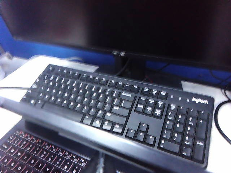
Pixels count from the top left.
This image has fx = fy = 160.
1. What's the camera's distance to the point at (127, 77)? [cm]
40.6 cm or so.
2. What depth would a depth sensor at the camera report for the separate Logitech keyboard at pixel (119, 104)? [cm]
Approximately 36.2 cm.
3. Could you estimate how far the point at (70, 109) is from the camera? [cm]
Roughly 37.8 cm.
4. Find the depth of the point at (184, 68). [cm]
Around 45.2 cm.
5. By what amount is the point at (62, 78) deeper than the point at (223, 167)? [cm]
About 16.2 cm.
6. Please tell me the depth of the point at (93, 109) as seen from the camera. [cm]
Close to 36.7 cm.
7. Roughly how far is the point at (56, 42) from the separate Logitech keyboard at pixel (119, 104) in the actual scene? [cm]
About 20.5 cm apart.
